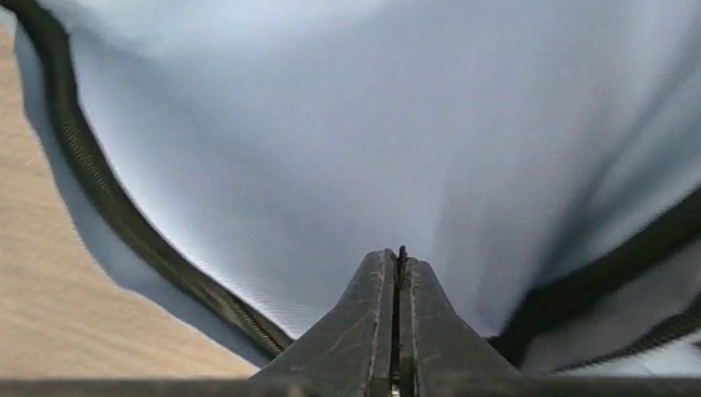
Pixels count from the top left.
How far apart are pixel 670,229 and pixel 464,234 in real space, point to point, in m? 0.064 meters
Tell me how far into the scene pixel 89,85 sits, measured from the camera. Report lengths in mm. 268 millimeters
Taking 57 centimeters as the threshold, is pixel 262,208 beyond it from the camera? no
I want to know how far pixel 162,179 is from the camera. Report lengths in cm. 25.7 centimeters
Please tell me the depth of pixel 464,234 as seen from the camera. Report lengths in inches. 8.4 inches
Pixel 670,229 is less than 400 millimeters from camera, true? yes
